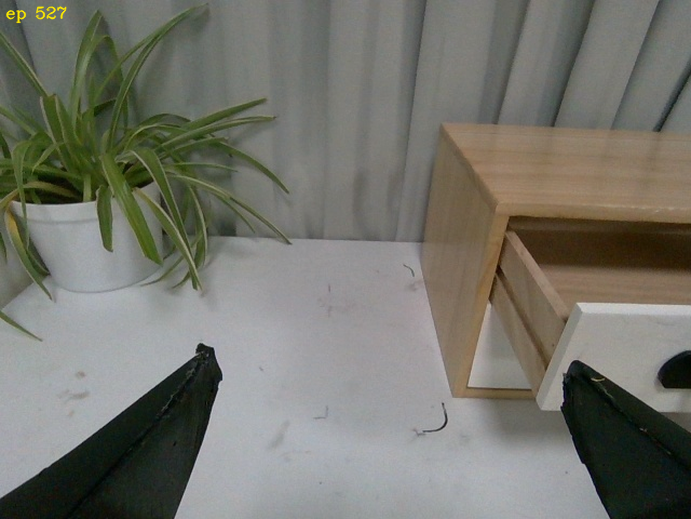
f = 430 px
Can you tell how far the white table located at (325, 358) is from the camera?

About 18.6 in

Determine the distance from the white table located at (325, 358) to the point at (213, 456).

About 6.1 in

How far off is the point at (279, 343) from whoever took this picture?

About 19.3 in

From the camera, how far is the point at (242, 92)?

About 22.7 in

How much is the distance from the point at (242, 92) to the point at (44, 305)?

About 14.5 in

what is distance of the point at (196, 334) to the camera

About 19.5 in

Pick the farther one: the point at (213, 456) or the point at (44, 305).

The point at (44, 305)

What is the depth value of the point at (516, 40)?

About 21.0 in

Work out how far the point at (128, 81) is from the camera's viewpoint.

About 21.5 in

